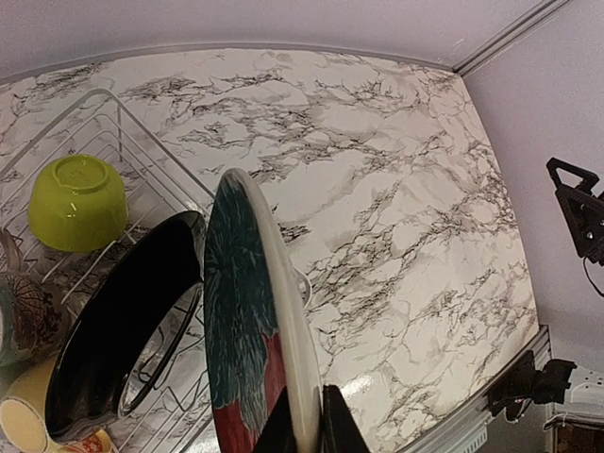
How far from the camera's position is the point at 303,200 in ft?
1.457

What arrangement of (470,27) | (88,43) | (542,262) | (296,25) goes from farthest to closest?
(542,262)
(470,27)
(296,25)
(88,43)

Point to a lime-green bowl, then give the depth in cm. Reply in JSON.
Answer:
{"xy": [77, 193], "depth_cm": 23.3}

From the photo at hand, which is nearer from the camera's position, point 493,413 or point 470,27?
point 493,413

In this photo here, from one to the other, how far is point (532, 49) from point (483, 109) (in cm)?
21.9

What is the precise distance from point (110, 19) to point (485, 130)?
0.854 m

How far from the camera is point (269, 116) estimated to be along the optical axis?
0.451 meters

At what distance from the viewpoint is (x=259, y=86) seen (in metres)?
0.456

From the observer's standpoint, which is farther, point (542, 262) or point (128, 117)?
point (542, 262)

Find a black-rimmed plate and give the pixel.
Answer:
(113, 330)

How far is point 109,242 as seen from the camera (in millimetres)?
267

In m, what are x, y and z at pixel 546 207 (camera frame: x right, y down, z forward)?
(0.573, -0.062, 0.616)

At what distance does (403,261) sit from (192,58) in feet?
1.524

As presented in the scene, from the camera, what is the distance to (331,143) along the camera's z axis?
48.5cm

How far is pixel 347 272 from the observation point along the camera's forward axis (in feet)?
1.472

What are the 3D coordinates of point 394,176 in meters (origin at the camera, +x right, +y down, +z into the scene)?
(0.148, -0.097, 0.524)

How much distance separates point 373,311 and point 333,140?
10.64 inches

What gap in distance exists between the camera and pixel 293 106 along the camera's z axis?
1.549 feet

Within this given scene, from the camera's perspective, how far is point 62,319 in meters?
0.257
